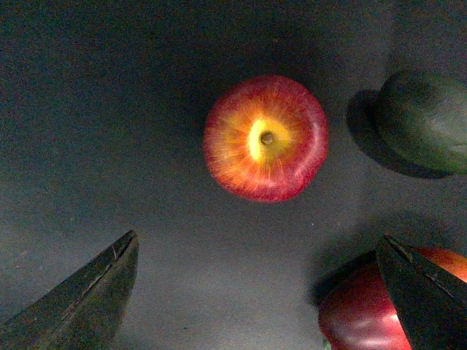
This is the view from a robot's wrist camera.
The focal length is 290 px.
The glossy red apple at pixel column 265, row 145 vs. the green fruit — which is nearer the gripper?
Closer one's the glossy red apple.

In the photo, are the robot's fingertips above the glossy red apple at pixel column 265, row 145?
No.

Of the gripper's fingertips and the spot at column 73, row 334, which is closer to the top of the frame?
The gripper's fingertips are closer to the top edge than the spot at column 73, row 334.

